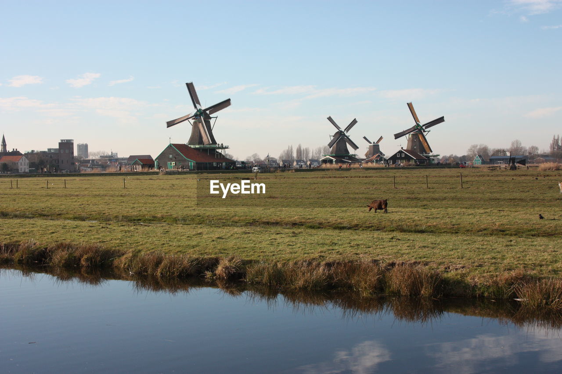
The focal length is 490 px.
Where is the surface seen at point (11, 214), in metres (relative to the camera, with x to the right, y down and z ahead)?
(-16.59, 1.67, 30.09)

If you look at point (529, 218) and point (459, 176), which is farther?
point (459, 176)

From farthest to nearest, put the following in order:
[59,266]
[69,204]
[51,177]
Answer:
1. [51,177]
2. [69,204]
3. [59,266]

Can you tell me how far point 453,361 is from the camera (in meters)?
10.1

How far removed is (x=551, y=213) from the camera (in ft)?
82.8

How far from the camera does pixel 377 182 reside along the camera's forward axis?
5022 cm

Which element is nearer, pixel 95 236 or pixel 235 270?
pixel 235 270

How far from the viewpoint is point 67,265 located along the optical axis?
18125 mm

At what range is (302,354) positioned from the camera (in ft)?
34.6

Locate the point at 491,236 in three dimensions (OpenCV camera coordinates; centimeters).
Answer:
(855, 202, 1992)

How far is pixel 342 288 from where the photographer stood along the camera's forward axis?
14953 millimetres

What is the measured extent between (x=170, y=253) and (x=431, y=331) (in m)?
9.80

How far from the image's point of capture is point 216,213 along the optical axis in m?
28.7

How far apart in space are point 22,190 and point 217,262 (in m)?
39.3

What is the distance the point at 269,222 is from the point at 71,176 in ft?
200

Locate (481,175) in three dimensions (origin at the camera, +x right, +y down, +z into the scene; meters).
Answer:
(22.97, -1.31, 56.09)

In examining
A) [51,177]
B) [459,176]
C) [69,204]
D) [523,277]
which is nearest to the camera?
[523,277]

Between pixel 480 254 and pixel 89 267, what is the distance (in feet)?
45.1

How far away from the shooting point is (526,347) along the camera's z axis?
10703 millimetres

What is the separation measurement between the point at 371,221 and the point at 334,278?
9.56 metres

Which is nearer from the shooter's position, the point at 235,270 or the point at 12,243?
the point at 235,270

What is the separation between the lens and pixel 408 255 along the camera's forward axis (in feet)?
53.6

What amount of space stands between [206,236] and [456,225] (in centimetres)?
1134
